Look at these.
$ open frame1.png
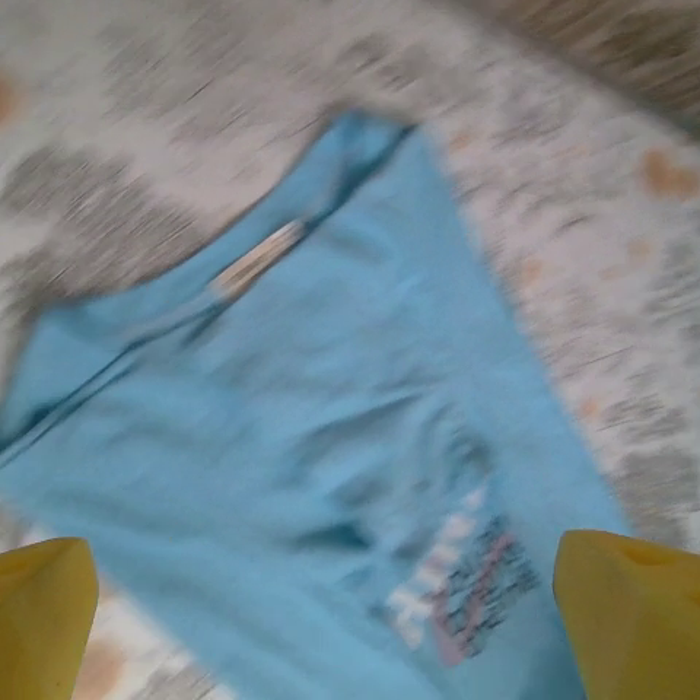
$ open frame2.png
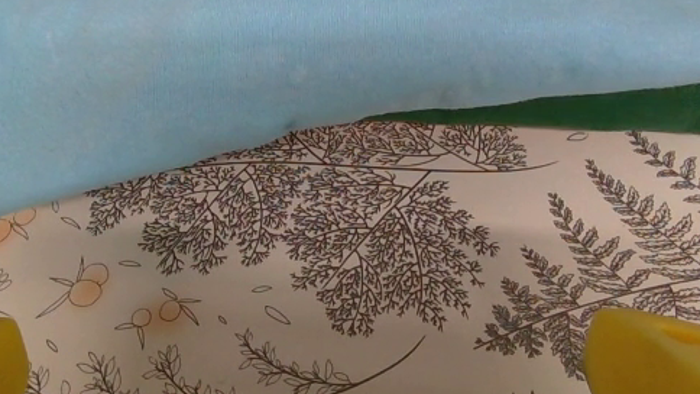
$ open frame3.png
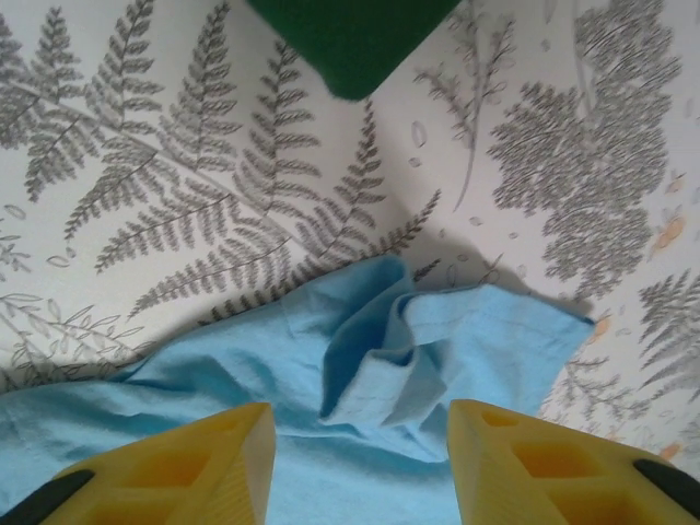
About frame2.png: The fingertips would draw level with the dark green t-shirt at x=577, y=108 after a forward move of 8.9 centimetres.
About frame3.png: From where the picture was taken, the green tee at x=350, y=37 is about 9.7 centimetres away.
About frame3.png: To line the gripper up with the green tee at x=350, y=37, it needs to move 0.3 centimetres left.
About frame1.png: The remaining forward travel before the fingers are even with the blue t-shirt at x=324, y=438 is 18.2 centimetres.
